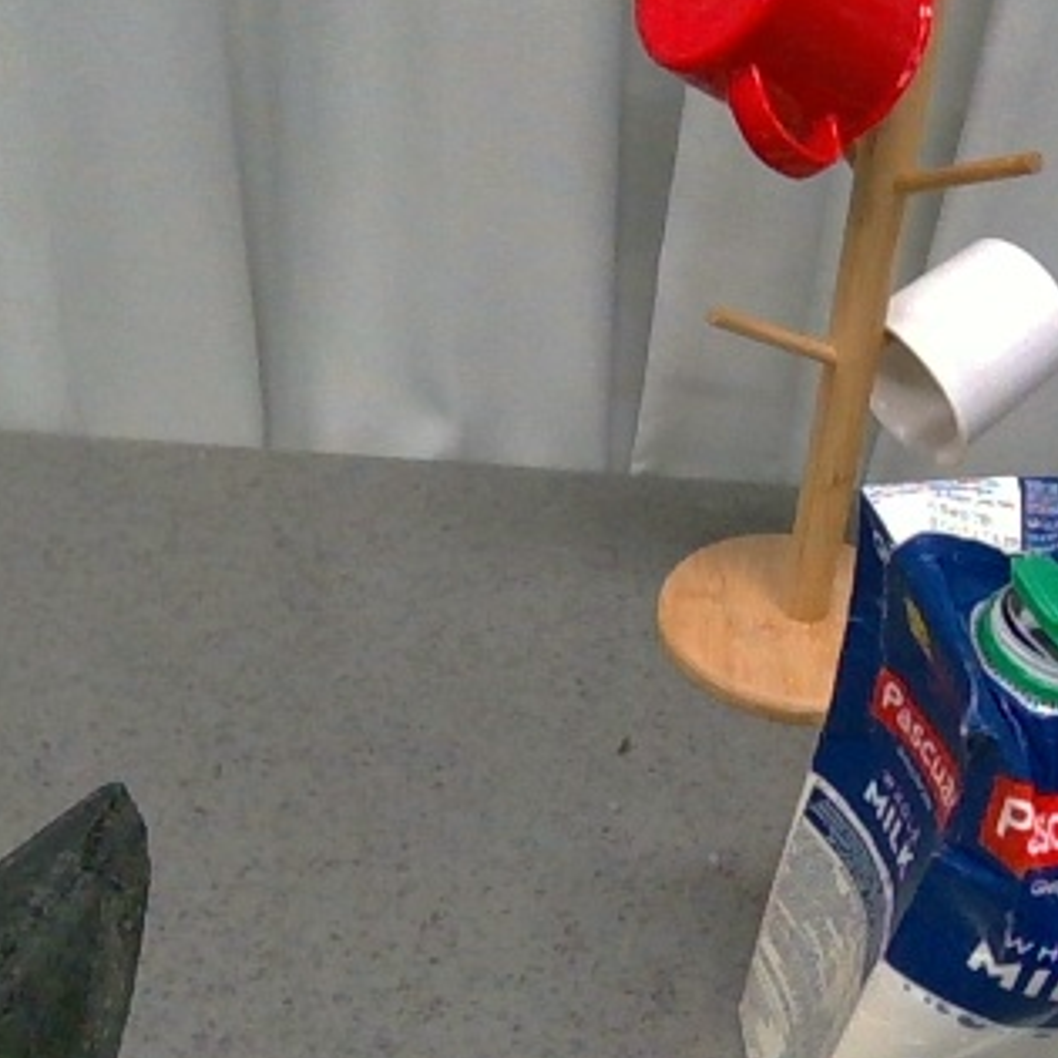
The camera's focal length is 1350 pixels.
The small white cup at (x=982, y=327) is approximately 6.0 cm in width.
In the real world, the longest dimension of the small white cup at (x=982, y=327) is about 8.6 cm.
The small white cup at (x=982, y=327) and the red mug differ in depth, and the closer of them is the red mug.
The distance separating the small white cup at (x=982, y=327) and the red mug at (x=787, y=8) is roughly 16.7 cm.
